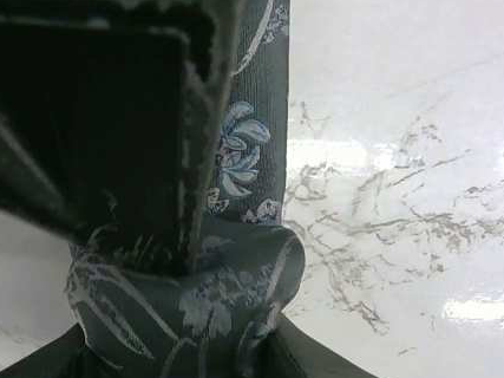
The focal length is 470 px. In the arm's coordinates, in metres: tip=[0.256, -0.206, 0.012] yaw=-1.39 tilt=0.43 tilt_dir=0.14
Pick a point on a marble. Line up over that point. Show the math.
Marble: pixel (421, 207)
Where the gripper would land: (183, 303)
Offset right in the image ≈ 0.076 m
Offset up in the image ≈ 0.028 m
Image right, in the arm's axes = (cos(yaw), sin(yaw)) = (cos(-1.39), sin(-1.39)) = (0.180, -0.984)
Image up, in the arm's axes = (-sin(yaw), cos(yaw)) = (0.984, 0.180)
Move = offset right · image right + offset up · image up = 0.076 · (0.180, -0.984) + 0.028 · (0.984, 0.180) = (0.041, -0.070) m
Target = tip + move = (0.256, -0.206) + (0.041, -0.070) = (0.297, -0.276) m
Length of the move = √(0.041² + (-0.070)²) = 0.081 m
Lined up already (within 0.02 m)? 0.081 ≥ 0.02, so no
